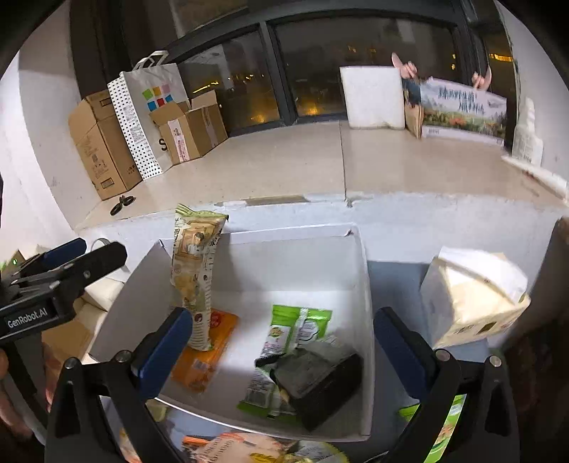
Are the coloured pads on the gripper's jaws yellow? No, the pads are blue.
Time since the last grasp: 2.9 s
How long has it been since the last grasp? It has been 2.9 s since the last grasp.
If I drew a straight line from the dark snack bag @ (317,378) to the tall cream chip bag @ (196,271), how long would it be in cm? 16.3 cm
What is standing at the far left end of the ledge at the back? A brown cardboard box
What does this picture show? A black gripper with blue pads is in front of a grey bin holding several colourful packets, with a ledge and windows behind it.
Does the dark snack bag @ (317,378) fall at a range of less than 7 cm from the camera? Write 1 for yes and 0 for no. 0
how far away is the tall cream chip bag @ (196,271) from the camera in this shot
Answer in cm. 22.6 cm
